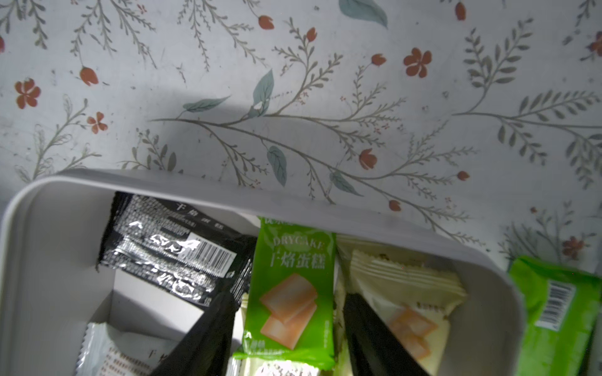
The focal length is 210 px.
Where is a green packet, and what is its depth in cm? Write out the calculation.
Pixel: (290, 260)
Edge pixels: (249, 287), (333, 302)
Size in pixels = sqrt((333 - 249)**2 + (302 - 287)**2) = 85 px
Actual size ~ 4.3 cm
Depth = focal length * actual size / size in pixels = 210 * 4.3 / 85 = 10.6 cm
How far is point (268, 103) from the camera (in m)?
0.129
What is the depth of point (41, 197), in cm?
7.6
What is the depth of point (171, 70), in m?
0.129
